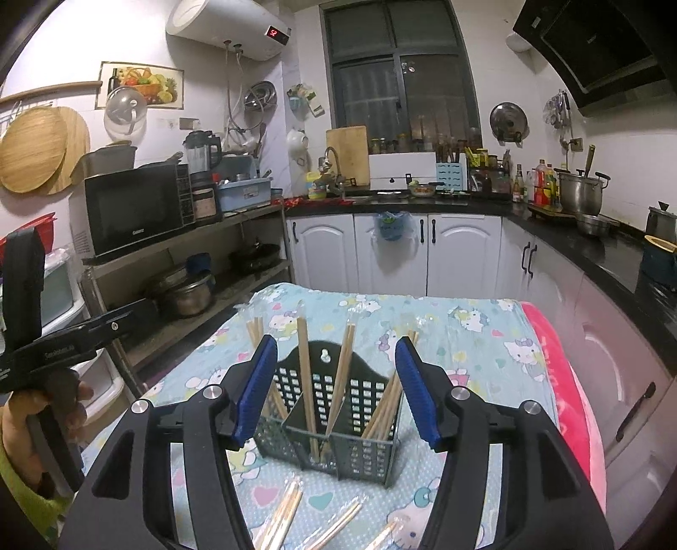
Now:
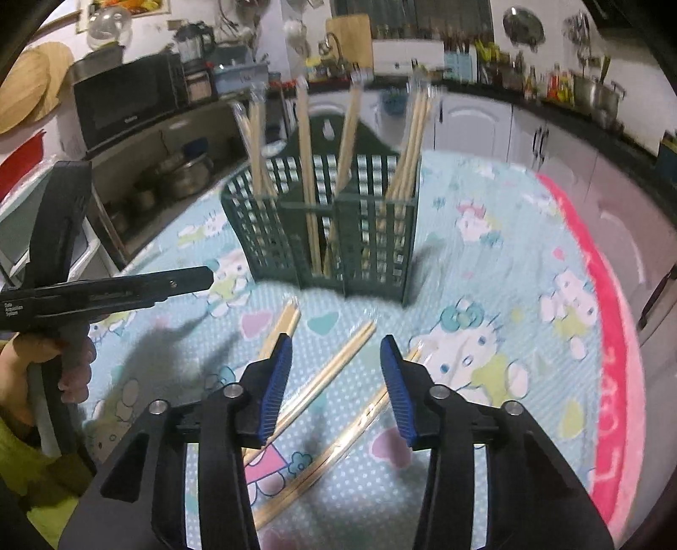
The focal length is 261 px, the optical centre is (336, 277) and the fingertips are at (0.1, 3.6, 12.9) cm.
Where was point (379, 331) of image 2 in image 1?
[364, 509]
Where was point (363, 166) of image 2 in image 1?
[355, 386]
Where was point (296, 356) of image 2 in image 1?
[299, 525]
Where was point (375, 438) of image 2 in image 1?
out of view
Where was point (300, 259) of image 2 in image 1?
[302, 454]
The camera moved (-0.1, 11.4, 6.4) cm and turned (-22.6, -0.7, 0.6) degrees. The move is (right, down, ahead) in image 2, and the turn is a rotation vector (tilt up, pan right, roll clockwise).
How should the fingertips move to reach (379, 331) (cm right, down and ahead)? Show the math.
Match in image 1: (364, 509)
Lens distortion: too large to triangulate
Depth ≈ 22.2 cm
Right of the camera = (x − centre x) × depth / focal length = (379 − 336) × 22.2 / 261 = 3.7 cm
Down from the camera = (y − centre y) × depth / focal length = (331 − 277) × 22.2 / 261 = 4.6 cm
Offset = (right, down, depth) − fingertips = (3.7, 4.6, 22.2) − (0.1, 3.6, 12.9) = (3.6, 1.0, 9.3) cm
Between the fingers? no
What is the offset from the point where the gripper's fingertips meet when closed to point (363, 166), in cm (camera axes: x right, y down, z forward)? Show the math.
Match in image 1: (355, 386)
Lens distortion: too large to triangulate
Depth ≈ 23.3 cm
Right of the camera ≈ 2.6 cm
Down from the camera ≈ -10.7 cm
Offset = (right, down, depth) − fingertips = (2.6, -10.7, 23.3) − (0.1, 3.6, 12.9) = (2.5, -14.3, 10.4) cm
Between the fingers? no
